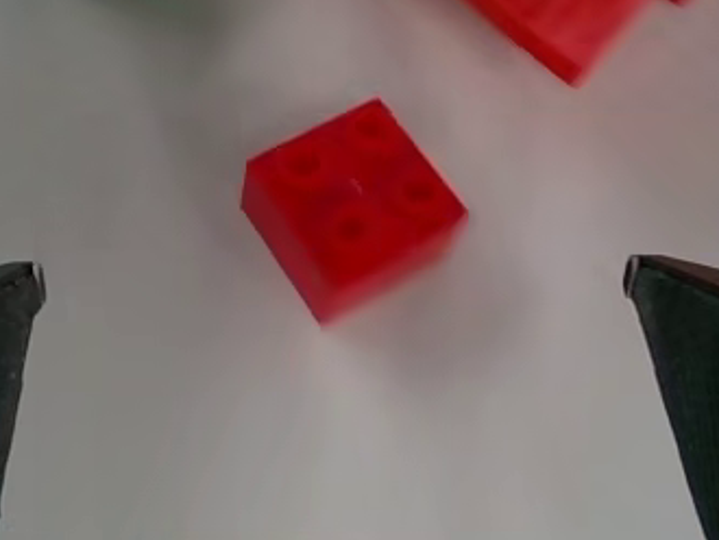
Operator: Pixel 711,332 — depth in centimeters? Answer in JSON.
Robot: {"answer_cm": 8.9}
Operator: Is the camera more than 10 cm away from the red brick at 349,203? Answer in JSON.
Robot: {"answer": true}
Operator: what is distance between the red brick at 349,203 and pixel 500,244
Report lengths in centimeters. Answer in JSON.
Robot: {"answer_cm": 4.5}
Operator: I'm checking: pixel 537,295 further than 28 cm from the camera? Answer in JSON.
Robot: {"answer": false}
